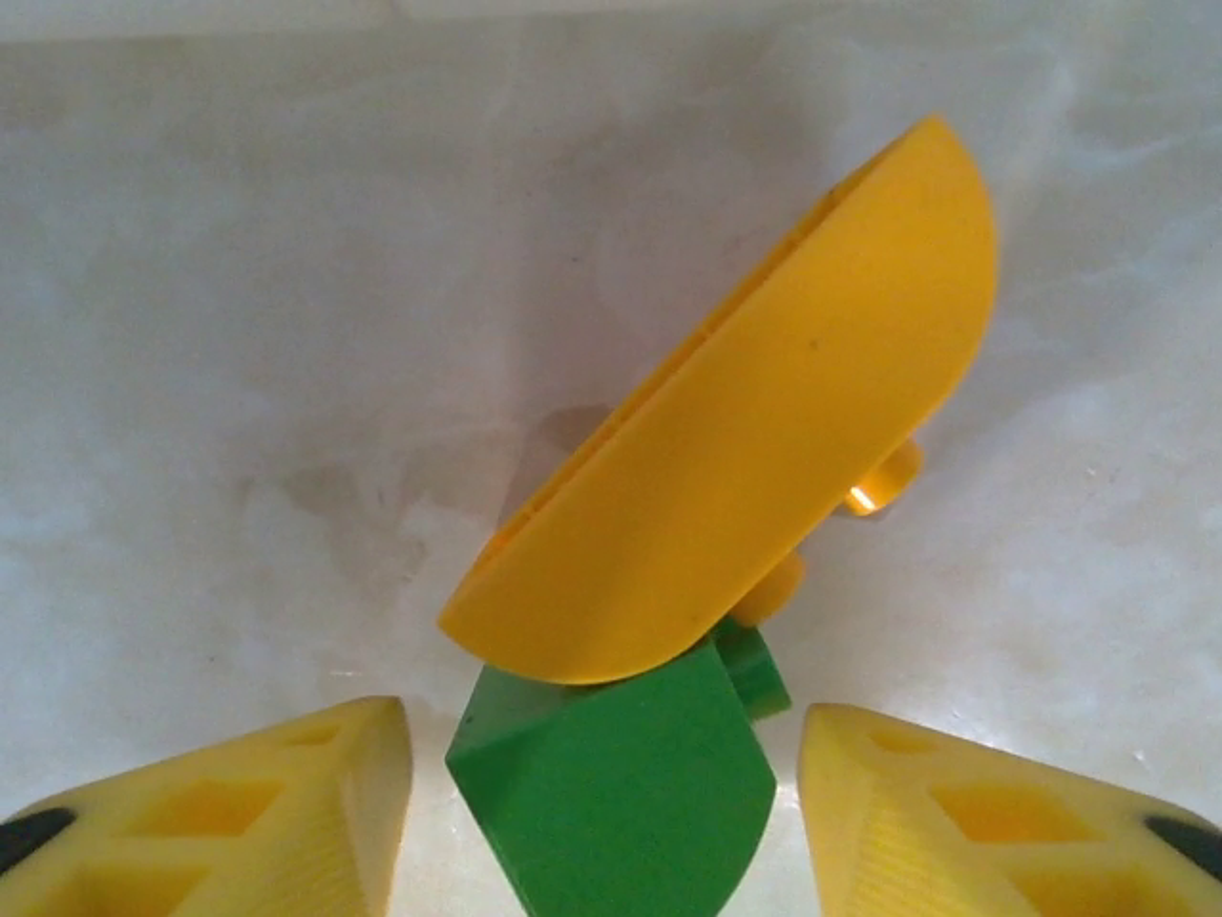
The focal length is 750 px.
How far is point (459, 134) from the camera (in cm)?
9.5
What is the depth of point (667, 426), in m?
0.07
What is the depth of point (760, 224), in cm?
9.5
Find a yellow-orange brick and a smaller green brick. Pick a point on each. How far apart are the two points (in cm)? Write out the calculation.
Yellow-orange brick: pixel (745, 430), depth ≈ 6.8 cm
Smaller green brick: pixel (621, 784), depth ≈ 7.3 cm
Gap in the image plane ≈ 3.6 cm
Depth gap = 7.3 - 6.8 = 0.5 cm
Straight-line distance = √(gap in the image plane² + depth gap²) = √(3.6² + 0.5²) = 3.6 cm
